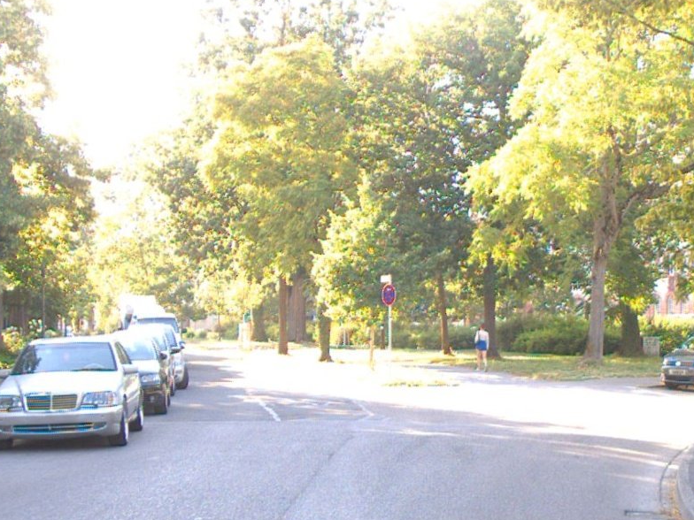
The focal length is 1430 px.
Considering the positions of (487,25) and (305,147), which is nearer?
(487,25)

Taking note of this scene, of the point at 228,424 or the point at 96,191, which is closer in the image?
the point at 228,424

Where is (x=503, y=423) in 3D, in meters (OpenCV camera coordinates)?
(2.57, 2.57, 23.43)

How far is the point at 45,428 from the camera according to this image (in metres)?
18.6

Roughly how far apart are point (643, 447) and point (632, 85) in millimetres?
23258

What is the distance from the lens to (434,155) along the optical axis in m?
58.5

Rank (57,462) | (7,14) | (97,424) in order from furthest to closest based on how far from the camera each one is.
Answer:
(7,14)
(97,424)
(57,462)

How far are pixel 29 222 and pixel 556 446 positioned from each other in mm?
20100

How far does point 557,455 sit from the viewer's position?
18091 mm

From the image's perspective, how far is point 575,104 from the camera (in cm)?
4216

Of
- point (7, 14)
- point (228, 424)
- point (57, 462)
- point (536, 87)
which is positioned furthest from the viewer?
point (536, 87)

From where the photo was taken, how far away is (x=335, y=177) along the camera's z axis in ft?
196

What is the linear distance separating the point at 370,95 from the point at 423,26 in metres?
3.64

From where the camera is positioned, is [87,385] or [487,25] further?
[487,25]

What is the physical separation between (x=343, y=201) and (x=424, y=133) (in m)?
5.90

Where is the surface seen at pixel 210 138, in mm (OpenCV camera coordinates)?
(-6600, -5605, 70387)

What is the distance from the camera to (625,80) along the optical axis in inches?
1637

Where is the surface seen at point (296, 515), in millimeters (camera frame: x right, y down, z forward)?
(-419, 2013, 11806)

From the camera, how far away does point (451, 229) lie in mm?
57793

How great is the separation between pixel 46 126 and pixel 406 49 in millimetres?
20947

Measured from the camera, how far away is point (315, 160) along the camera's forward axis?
60.0m

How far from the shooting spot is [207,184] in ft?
207

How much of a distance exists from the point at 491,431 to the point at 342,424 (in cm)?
252
